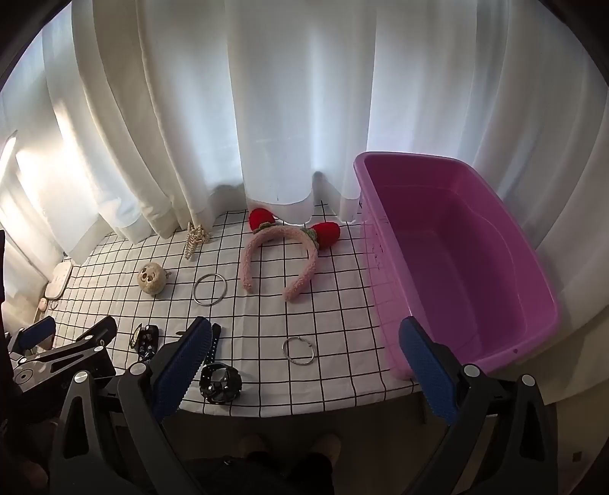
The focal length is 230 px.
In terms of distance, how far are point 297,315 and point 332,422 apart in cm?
81.3

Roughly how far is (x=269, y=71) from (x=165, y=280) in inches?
16.75

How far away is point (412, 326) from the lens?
3.76 inches

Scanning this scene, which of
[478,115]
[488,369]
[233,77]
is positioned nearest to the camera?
[488,369]

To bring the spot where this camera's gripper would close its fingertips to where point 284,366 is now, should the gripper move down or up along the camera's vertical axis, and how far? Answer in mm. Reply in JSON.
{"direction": "down", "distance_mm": 142}

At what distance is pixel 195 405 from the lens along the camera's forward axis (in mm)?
300

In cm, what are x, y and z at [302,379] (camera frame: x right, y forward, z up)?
(-0.4, 33.6, -19.5)

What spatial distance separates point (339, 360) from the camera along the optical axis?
353 mm

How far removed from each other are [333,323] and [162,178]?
432 mm

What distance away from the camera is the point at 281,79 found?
0.813 ft

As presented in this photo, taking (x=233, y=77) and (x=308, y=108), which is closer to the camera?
(x=233, y=77)

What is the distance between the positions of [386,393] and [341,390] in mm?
74

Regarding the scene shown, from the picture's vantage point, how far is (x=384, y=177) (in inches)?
14.35

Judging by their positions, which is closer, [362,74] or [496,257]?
[362,74]

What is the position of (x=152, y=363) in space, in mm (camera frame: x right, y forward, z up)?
(-58, 69, -41)

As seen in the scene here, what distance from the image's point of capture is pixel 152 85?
22.7cm

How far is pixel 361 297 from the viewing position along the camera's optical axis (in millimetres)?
417

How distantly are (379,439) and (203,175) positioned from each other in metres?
1.208

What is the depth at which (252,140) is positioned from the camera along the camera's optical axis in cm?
30.9

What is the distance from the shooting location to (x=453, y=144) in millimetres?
324

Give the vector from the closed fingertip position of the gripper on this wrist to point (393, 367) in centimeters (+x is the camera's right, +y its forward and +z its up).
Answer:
(13.6, 18.4, -13.5)

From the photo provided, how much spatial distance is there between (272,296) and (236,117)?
1.015 feet

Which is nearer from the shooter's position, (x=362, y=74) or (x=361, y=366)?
(x=362, y=74)

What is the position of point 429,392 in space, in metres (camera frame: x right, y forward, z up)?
(0.050, 0.071, -0.054)

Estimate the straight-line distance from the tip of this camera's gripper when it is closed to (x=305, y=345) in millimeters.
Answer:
266

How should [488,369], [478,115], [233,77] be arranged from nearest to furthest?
[488,369], [233,77], [478,115]

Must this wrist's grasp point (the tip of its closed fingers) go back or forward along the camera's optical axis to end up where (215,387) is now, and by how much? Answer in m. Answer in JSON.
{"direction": "forward", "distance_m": 0.154}
